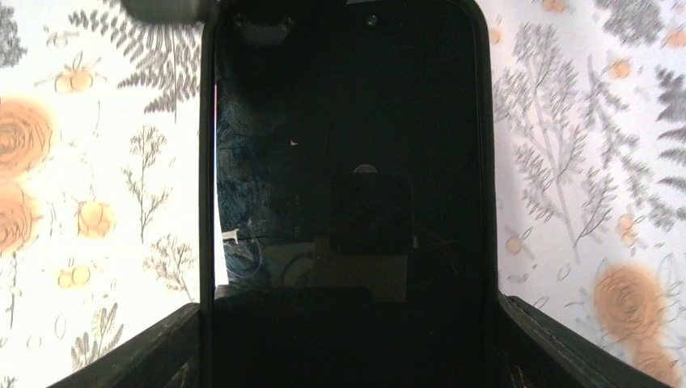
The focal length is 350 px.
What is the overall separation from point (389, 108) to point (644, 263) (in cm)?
21.1

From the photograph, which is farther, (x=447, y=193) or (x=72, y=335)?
(x=72, y=335)

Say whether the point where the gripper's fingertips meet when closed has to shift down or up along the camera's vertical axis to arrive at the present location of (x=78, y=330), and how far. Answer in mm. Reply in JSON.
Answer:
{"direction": "down", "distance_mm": 26}

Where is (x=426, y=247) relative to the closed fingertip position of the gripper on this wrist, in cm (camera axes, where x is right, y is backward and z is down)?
(2.1, 0.0, -2.0)

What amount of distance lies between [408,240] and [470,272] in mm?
19

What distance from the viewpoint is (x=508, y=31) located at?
223mm

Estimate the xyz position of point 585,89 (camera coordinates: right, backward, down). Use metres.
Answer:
(0.157, -0.224, -0.070)

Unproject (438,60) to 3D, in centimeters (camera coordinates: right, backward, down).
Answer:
(2.6, -9.8, -3.9)

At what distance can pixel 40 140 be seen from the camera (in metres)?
0.167

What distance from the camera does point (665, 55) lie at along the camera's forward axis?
0.786 feet

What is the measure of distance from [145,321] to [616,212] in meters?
0.268

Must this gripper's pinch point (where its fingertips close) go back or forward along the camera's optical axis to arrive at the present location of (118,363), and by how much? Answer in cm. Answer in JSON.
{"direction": "back", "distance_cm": 3.5}

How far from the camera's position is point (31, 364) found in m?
0.150

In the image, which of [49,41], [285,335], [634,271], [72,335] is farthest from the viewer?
[634,271]

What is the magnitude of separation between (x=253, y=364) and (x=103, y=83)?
0.548ft

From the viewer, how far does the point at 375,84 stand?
97 mm

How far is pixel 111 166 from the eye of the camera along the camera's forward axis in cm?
17.0

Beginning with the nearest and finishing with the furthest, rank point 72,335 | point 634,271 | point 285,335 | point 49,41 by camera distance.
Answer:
point 285,335 < point 72,335 < point 49,41 < point 634,271

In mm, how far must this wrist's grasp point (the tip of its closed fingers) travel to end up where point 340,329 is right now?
5

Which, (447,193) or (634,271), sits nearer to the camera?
(447,193)

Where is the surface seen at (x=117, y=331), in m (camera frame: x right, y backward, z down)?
(-0.104, -0.157, 0.061)

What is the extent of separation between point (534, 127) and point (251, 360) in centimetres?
20.5

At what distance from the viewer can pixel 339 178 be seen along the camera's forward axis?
0.094 m

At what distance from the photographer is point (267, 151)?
93mm

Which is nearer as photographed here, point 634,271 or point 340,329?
point 340,329

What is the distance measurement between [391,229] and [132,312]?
13.6cm

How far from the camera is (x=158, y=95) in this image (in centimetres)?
18.0
